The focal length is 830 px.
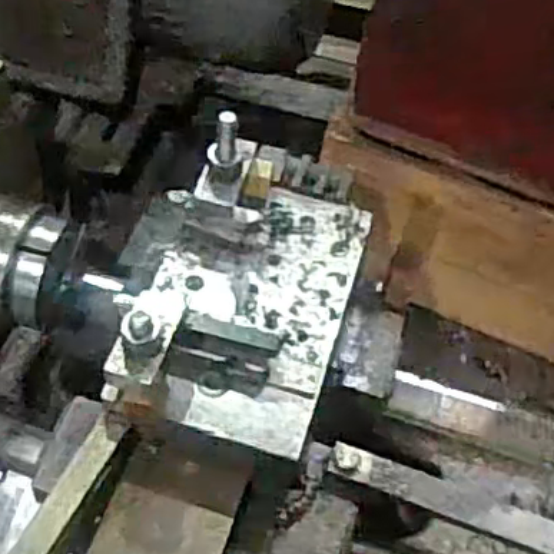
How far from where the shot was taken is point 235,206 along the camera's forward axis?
1.650 feet

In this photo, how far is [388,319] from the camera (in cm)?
56.1

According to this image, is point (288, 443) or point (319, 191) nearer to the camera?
point (288, 443)

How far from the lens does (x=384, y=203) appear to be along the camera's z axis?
655 mm

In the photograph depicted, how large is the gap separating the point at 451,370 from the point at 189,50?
345mm

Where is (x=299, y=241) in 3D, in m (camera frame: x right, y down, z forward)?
(0.013, -0.022, 0.525)

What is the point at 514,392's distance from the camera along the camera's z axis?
715 mm

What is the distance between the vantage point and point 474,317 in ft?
2.339

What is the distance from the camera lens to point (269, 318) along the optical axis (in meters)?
0.489

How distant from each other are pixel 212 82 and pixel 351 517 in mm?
562

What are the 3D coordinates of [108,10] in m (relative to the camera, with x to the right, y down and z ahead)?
(-0.126, -0.198, 0.613)

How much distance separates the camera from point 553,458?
0.540 metres

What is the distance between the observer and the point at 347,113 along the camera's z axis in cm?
63.0

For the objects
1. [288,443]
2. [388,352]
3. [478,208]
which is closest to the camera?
[288,443]

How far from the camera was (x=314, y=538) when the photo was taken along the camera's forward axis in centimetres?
47.2

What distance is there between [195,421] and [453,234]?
0.289 meters

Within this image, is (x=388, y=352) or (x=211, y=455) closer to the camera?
(x=211, y=455)

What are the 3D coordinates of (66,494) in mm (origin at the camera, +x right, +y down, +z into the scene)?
(-113, 117, 435)

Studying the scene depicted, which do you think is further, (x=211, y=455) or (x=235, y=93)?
(x=235, y=93)

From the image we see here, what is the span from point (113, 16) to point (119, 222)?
220mm

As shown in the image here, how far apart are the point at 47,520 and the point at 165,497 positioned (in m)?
0.067

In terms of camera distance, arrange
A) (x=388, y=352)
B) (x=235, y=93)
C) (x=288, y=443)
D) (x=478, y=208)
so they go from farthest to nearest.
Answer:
(x=235, y=93)
(x=478, y=208)
(x=388, y=352)
(x=288, y=443)

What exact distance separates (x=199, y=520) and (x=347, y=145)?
30.8 centimetres
